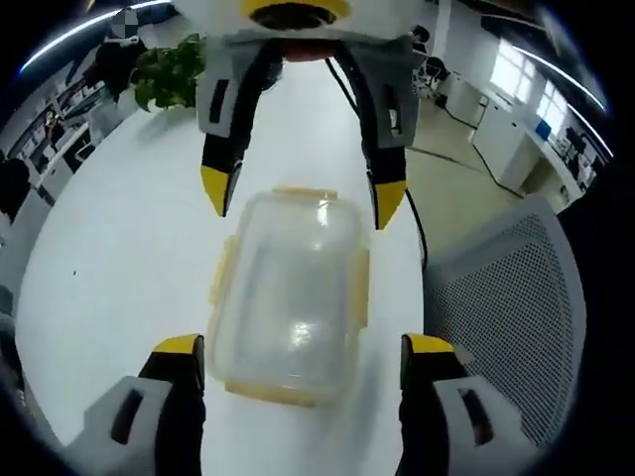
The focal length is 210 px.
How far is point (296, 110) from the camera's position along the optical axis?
1.508ft

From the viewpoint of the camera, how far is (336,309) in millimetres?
215

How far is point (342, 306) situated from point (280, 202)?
0.542 feet

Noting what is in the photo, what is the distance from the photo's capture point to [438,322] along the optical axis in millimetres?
224

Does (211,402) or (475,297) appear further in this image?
(475,297)

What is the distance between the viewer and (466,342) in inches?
6.84

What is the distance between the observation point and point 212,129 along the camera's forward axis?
3.84 inches

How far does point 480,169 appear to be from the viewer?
1597 mm

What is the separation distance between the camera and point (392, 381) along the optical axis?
0.559ft

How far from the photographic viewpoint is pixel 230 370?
175mm

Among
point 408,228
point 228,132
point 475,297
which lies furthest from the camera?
point 408,228

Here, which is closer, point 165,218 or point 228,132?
point 228,132

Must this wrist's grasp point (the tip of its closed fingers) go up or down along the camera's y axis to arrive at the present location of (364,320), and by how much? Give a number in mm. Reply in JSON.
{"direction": "down", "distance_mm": 37}

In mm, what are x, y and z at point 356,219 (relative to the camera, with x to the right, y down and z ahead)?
(60, -27, 279)

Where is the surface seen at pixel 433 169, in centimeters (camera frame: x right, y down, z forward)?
(103.2, -60.1, 151.2)

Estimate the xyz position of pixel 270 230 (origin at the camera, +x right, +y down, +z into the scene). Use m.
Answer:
(-0.054, -0.011, 0.268)

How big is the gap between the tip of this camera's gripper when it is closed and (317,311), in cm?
9.4

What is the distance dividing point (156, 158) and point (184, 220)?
10.70 inches

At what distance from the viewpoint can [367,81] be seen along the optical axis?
0.077m

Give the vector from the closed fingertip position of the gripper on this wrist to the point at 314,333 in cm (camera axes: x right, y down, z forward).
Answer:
(0.4, 4.6, 7.7)

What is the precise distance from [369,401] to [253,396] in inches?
4.61

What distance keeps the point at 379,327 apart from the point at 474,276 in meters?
0.129

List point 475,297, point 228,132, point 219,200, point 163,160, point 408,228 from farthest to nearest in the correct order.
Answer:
point 163,160
point 408,228
point 475,297
point 219,200
point 228,132

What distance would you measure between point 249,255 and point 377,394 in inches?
8.50

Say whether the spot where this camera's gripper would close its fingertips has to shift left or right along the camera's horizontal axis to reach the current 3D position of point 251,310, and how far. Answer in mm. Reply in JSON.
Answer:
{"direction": "left", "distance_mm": 63}

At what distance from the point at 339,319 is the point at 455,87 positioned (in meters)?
3.292

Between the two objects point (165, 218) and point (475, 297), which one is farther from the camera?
point (165, 218)
